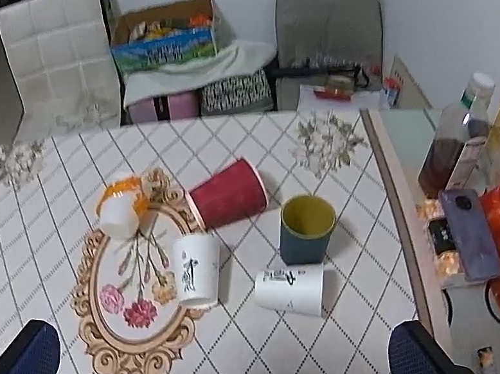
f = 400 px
Q: I need the width of the red cup at (232, 195). Report lengths in mm. Leave out the unit.
A: 84
Q: what is distance between the red cup at (232, 195) and the small white cup at (196, 253)
Report lengths in mm. Leave out the unit.
A: 117
Q: What length does the red cup at (232, 195) have? Report lengths in mm. Leave out the unit.
A: 121
Q: Depth to the red cup at (232, 195), please. Report lengths in mm. Leave out the unit.
A: 637
